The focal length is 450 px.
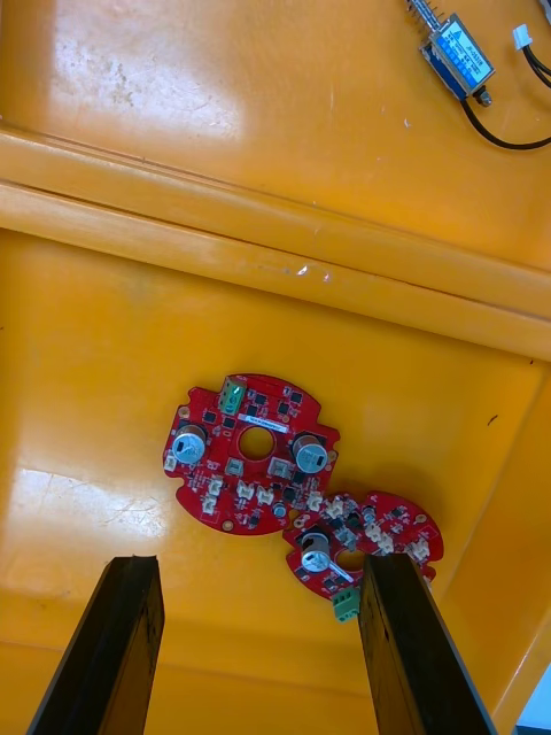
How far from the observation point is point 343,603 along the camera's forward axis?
0.274 metres

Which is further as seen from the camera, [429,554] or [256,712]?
[256,712]

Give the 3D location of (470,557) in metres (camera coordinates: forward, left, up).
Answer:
(0.276, -0.127, -0.124)

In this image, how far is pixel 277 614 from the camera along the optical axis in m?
0.293

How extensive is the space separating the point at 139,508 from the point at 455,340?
0.662 ft

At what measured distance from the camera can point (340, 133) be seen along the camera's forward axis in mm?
208

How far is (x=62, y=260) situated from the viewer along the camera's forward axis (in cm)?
22.0

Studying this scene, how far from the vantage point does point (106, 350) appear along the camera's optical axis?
0.235 m

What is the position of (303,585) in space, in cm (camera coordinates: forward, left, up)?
(28.6, -2.5, -14.6)

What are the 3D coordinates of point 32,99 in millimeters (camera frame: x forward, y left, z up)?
(200, 104, 115)

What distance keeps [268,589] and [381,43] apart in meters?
0.305

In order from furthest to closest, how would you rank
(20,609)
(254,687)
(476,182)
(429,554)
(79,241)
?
1. (254,687)
2. (20,609)
3. (429,554)
4. (476,182)
5. (79,241)

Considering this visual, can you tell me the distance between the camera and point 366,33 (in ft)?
0.643

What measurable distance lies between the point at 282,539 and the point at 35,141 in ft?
0.781

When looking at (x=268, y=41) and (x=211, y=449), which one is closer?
(x=268, y=41)

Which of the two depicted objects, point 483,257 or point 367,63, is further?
point 367,63

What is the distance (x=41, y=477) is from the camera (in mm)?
256

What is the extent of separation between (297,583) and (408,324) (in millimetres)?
197

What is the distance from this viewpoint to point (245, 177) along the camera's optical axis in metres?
0.212

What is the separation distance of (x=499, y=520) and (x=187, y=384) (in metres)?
0.196

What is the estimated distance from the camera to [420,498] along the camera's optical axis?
0.269 metres

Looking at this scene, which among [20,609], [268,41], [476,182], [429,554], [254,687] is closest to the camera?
[268,41]

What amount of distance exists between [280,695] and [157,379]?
240 millimetres
